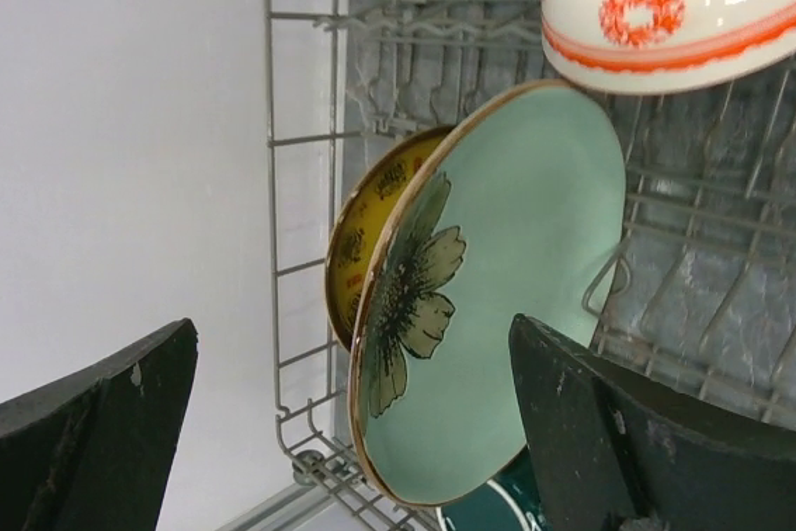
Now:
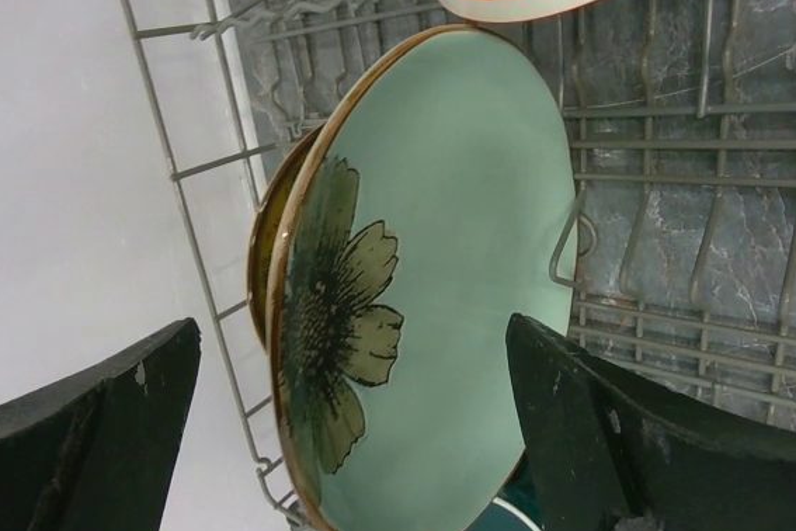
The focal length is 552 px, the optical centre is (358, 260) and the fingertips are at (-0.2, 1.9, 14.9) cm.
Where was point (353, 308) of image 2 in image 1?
[420, 292]
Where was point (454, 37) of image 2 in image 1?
[555, 91]
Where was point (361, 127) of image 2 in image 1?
[466, 150]
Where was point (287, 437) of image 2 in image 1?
[356, 376]
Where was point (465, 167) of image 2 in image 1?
[534, 197]
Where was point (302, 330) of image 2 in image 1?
[381, 299]
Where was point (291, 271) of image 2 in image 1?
[390, 252]
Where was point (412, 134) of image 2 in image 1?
[500, 162]
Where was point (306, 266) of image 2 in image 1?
[398, 250]
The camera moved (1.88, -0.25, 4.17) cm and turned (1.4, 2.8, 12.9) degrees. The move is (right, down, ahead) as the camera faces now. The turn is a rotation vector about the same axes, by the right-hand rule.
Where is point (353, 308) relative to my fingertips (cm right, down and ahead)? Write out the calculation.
Match in image 1: (420, 292)
Lens distortion: small
With the camera's turn undone = (420, 292) rotated by (-1.4, -2.8, -12.9) degrees = (400, 294)
Shift in x = 400 - 353 = 47 px
Pixels from centre = 400 - 358 = 42 px
Depth = (focal length * move right - pixels from centre * move ahead) / shift = (552 * 1.88 - 42 * 4.17) / 47 = (1037.76 - 175.14) / 47 = 862.62 / 47 = 18.4 cm
Right of the camera = (x - centre x) * depth / focal length = (353 - 358) * 18.4 / 552 = -0.2 cm
Down from the camera = (y - centre y) * depth / focal length = (308 - 260) * 18.4 / 552 = 1.6 cm
Offset = (right, down, depth) - fingertips = (-0.2, 1.6, 18.4) - (-0.2, 1.9, 14.9) = (0.0, -0.3, 3.5) cm
Would closing now pinch that exact spot? no
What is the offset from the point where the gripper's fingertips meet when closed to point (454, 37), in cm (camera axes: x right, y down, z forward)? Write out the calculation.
Match in image 1: (555, 91)
Lens distortion: small
With the camera's turn undone = (555, 91) rotated by (-1.4, -2.8, -12.9) degrees = (484, 72)
Shift in y = 72 - 37 = 35 px
Pixels from centre = 72 - 260 = -188 px
Depth = (focal length * move down - pixels from centre * move ahead) / shift = (552 * (-0.25) - (-188) * 4.17) / 35 = (-138 - (-783.96)) / 35 = 645.96 / 35 = 18.5 cm
Right of the camera = (x - centre x) * depth / focal length = (454 - 358) * 18.5 / 552 = 3.2 cm
Down from the camera = (y - centre y) * depth / focal length = (37 - 260) * 18.5 / 552 = -7.5 cm
Offset = (right, down, depth) - fingertips = (3.2, -7.5, 18.5) - (-0.2, 1.9, 14.9) = (3.4, -9.4, 3.6) cm
Would closing now pinch that exact spot? no
